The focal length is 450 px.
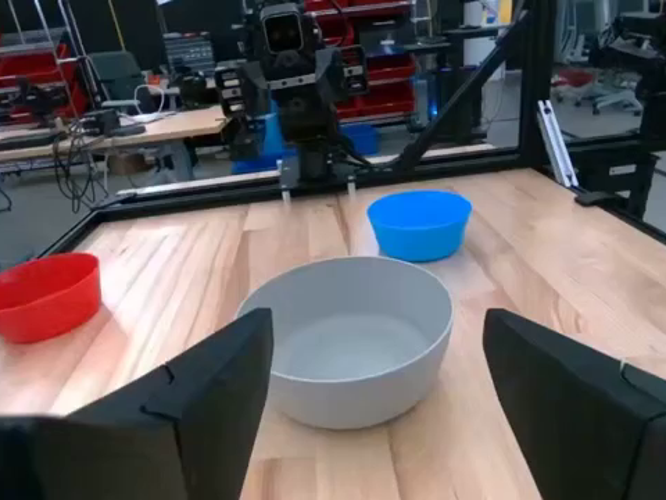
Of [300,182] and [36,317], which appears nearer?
[36,317]

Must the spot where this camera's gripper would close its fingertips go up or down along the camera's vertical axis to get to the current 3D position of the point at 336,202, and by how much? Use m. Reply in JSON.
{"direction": "up", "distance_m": 0.098}

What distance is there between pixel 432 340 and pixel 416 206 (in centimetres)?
27.3

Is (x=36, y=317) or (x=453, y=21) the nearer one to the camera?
(x=36, y=317)

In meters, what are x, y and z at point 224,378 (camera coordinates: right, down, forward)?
(-0.018, 0.021, 0.074)

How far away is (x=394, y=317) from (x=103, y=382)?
0.246m

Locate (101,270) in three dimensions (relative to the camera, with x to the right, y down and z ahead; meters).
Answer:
(-0.300, 0.026, 0.587)

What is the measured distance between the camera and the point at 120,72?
3792mm

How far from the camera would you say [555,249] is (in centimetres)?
50.7

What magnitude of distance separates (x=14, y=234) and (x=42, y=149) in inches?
51.74

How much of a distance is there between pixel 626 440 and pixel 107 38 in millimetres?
4756

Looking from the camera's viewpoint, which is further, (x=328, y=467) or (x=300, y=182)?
(x=300, y=182)

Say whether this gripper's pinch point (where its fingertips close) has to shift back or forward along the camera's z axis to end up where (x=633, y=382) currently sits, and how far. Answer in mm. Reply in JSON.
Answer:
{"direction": "back", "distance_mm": 43}

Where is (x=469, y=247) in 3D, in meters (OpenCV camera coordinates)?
(0.164, -0.002, 0.535)

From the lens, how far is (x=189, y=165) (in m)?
2.814

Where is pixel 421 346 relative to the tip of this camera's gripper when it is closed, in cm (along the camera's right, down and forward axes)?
(5.8, 5.7, 24.6)

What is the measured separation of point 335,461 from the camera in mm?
279

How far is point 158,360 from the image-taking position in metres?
0.391

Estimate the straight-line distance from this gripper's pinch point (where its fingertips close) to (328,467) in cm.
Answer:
20.2

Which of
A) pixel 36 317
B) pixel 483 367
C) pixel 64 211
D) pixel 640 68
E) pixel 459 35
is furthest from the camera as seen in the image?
pixel 459 35

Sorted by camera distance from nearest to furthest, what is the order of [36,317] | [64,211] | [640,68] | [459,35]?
[36,317] < [640,68] < [64,211] < [459,35]

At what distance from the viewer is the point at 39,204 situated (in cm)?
369.6

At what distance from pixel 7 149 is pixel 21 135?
0.609 ft

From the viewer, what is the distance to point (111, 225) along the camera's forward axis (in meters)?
0.743

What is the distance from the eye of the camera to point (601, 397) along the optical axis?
65 mm

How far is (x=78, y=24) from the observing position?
153.28 inches

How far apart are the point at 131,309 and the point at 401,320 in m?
0.295
